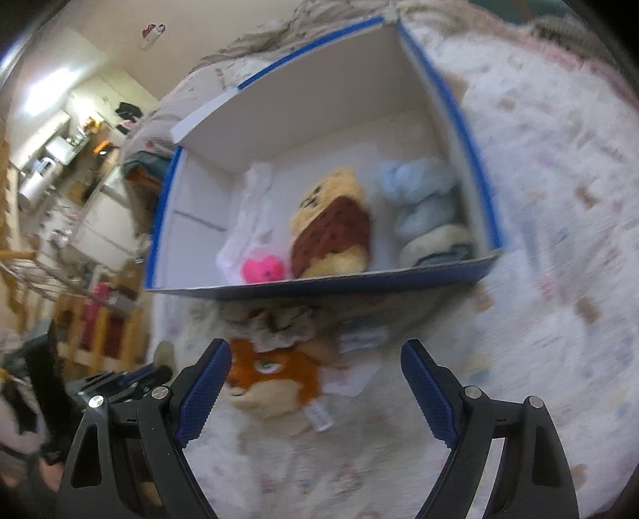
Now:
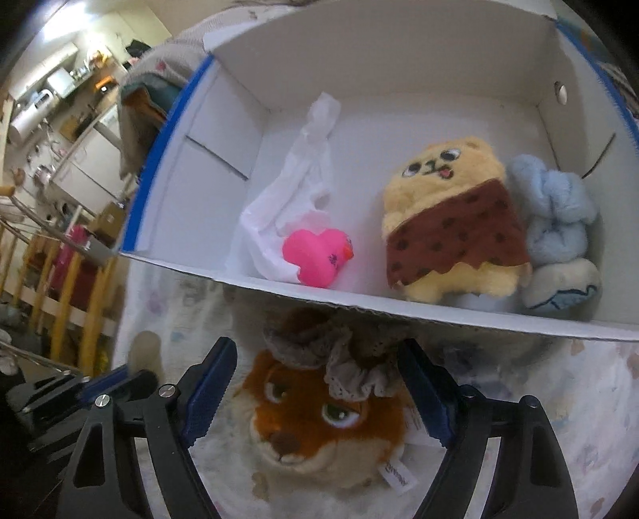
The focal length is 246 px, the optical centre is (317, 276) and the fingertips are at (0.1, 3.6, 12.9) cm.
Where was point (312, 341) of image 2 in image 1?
[248, 321]
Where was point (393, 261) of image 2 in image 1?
[291, 266]
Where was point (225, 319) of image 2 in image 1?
[218, 328]
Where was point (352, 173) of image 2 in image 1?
[283, 214]
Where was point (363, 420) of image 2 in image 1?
[282, 369]
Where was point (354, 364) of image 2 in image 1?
[268, 330]
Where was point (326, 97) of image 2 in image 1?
[255, 165]
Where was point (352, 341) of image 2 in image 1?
[270, 317]
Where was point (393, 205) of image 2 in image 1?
[292, 232]
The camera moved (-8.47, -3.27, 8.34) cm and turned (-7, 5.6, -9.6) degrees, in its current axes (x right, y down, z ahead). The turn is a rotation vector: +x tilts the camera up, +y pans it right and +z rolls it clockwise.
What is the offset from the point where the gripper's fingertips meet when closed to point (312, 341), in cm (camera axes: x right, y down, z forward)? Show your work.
Match in image 1: (248, 321)
Lens distortion: small
Corrected for the turn = (248, 321) rotated by (7, -5.6, 9.6) degrees = (218, 277)
Shift in x = 218 - 312 = -94 px
Pixels from centre = 218 - 317 = -99 px
Depth = (focal length * move right - pixels from centre * move ahead) / shift = (246 * (-8.47) - (-99) * 8.34) / (-94) = (-2083.62 - (-825.66)) / (-94) = -1257.96 / (-94) = 13.4 cm
Right of the camera = (x - centre x) * depth / focal length = (312 - 317) * 13.4 / 246 = -0.3 cm
Down from the camera = (y - centre y) * depth / focal length = (341 - 276) * 13.4 / 246 = 3.5 cm
From the fingertips = (right, down, depth) - fingertips = (-0.3, 3.5, 13.4) - (0.1, 3.6, 12.9) = (-0.4, -0.1, 0.5) cm
Between the fingers? yes
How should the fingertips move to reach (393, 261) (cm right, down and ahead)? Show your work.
Match in image 1: (291, 266)
Lens distortion: small
Corrected for the turn = (291, 266) rotated by (7, -5.6, 9.6) degrees = (271, 229)
Shift in x = 271 - 393 = -122 px
Pixels from centre = 271 - 317 = -46 px
Depth = (focal length * move right - pixels from centre * move ahead) / shift = (246 * (-8.47) - (-46) * 8.34) / (-122) = (-2083.62 - (-383.64)) / (-122) = -1699.98 / (-122) = 13.9 cm
Right of the camera: about 4.5 cm
Down from the camera: about -0.9 cm
From the fingertips = (right, down, depth) - fingertips = (4.5, -0.9, 13.9) - (0.1, 3.6, 12.9) = (4.4, -4.5, 1.0) cm
Between the fingers? no
